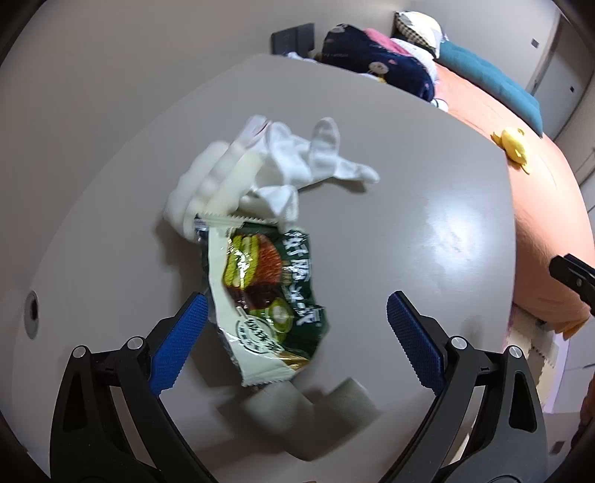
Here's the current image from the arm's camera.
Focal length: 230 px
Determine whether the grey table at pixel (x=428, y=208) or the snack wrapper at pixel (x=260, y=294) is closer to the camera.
the snack wrapper
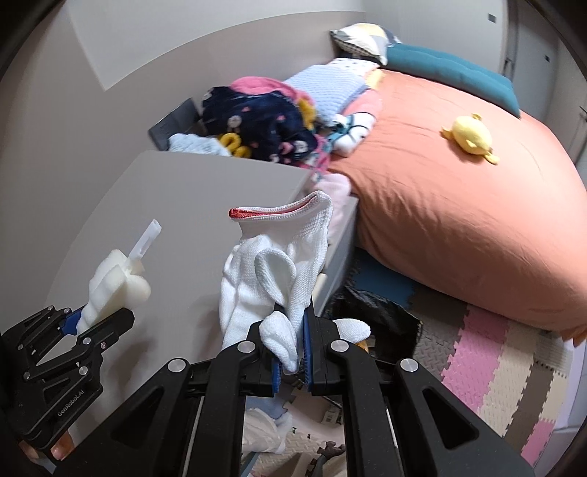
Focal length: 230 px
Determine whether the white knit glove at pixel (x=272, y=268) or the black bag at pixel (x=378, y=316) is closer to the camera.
the white knit glove
